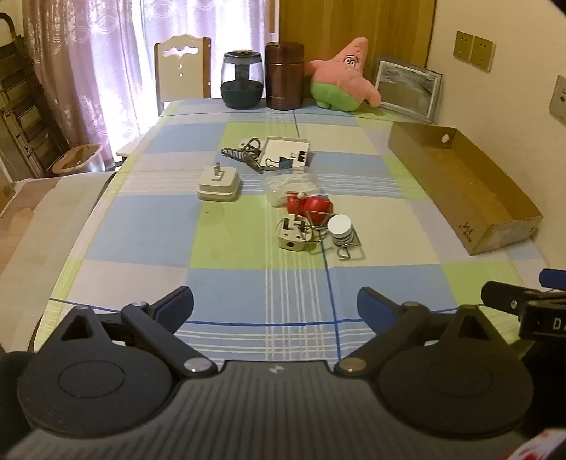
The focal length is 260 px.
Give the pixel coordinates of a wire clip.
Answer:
(350,244)

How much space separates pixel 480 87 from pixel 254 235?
26.43 inches

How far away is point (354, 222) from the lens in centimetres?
38.3

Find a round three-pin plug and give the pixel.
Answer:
[294, 234]

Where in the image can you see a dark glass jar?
(242, 80)

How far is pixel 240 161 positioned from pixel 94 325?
0.45 m

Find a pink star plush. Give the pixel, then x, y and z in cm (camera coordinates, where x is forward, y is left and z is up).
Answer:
(345, 76), at (61.2, -18.7, 39.6)

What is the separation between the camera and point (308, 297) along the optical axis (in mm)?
295

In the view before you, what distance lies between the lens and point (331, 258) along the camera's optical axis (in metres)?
0.34

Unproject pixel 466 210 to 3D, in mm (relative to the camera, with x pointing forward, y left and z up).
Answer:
(332, -294, 23)

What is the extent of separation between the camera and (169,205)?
403 mm

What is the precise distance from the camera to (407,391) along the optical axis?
0.05m

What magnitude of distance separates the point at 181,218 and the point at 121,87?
1.60 meters

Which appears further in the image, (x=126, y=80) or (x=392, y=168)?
(x=126, y=80)

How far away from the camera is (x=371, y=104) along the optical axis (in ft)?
2.19

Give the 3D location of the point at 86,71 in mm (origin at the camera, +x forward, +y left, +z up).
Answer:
(1223, 1280, 1038)

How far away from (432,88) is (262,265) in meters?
0.73

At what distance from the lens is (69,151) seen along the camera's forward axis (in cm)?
155.5

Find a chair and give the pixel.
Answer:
(182, 69)

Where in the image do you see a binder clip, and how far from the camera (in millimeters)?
[286,163], 436 millimeters

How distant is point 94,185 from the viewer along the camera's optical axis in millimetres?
874

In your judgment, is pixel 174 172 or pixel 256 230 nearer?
pixel 256 230

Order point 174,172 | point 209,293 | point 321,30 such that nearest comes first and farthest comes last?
point 209,293, point 174,172, point 321,30
